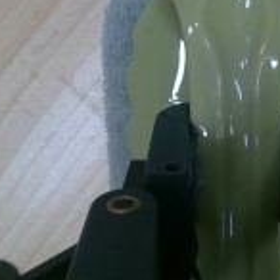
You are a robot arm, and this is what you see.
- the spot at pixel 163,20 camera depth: 10.3 cm
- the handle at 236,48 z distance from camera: 8.8 cm
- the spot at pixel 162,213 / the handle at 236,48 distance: 3.9 cm
